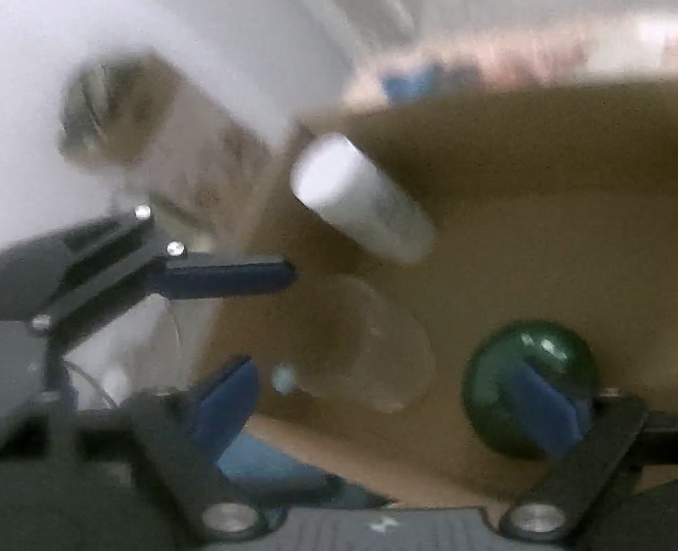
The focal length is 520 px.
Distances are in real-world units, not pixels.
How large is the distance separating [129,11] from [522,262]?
113.4cm

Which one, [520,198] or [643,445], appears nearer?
[643,445]

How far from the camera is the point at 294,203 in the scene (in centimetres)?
39.5

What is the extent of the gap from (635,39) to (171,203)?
51.09 inches

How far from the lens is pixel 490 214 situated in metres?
0.38

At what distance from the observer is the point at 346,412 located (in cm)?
39.2

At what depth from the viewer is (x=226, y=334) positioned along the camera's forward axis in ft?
1.18

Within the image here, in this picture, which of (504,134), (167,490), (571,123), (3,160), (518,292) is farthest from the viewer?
(3,160)

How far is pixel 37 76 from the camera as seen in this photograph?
4.326 feet

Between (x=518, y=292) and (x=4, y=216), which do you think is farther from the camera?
(x=4, y=216)

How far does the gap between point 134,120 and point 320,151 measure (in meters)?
1.05

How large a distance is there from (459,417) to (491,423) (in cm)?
6.6

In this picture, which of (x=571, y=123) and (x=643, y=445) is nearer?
(x=643, y=445)

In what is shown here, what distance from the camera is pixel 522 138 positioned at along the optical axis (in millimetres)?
306

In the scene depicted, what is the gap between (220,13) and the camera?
109.1 centimetres

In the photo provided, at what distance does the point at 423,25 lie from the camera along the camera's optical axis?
4.443 feet

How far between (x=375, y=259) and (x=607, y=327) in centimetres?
20.4

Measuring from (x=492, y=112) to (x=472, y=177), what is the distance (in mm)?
83

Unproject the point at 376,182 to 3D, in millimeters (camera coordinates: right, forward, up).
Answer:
(25, 352, 64)

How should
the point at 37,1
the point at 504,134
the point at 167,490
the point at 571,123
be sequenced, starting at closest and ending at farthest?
the point at 167,490 < the point at 571,123 < the point at 504,134 < the point at 37,1

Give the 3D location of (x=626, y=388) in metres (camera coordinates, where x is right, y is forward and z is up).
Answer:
(0.169, 0.271, -0.070)

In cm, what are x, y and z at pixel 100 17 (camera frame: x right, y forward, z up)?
(-63.3, 112.3, 65.2)

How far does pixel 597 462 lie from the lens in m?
0.07
